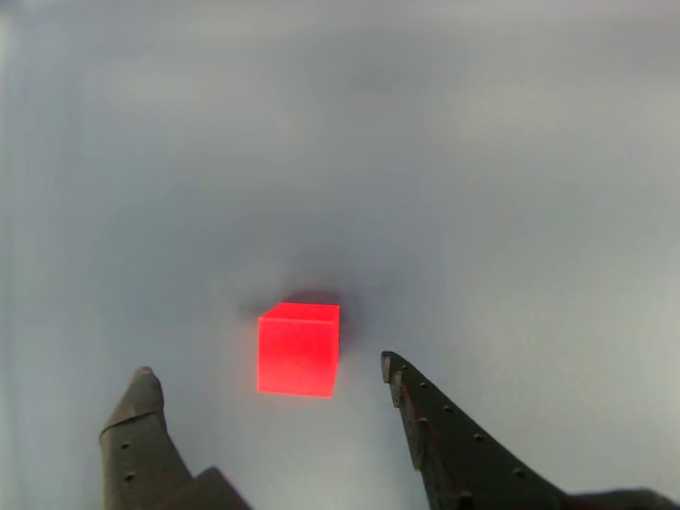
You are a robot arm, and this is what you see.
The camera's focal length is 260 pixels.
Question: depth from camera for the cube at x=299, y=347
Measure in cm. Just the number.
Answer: 12.1

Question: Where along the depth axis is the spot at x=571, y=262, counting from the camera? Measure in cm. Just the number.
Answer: 15.1

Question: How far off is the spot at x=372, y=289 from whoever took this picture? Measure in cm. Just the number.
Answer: 15.7

